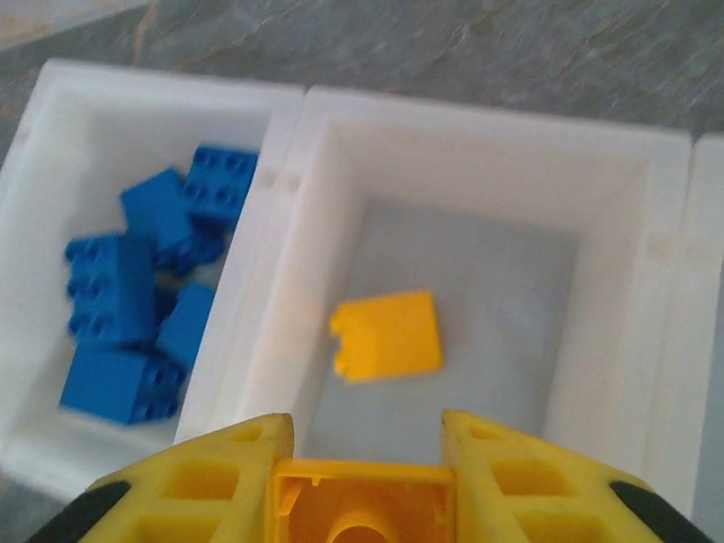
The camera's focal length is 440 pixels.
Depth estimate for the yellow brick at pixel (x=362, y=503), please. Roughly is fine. Somewhere near 8 cm.
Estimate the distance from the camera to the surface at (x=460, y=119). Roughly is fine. Looks like 14 cm.
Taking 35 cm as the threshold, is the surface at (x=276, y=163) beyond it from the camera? No
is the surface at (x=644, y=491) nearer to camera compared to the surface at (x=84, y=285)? Yes
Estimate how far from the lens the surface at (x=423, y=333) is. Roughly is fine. 17 cm from the camera.
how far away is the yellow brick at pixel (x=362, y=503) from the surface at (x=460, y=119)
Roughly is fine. Estimated: 11 cm.
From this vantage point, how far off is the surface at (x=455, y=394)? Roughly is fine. It's 20 cm away.
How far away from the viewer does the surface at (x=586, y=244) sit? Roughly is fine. The depth is 18 cm.
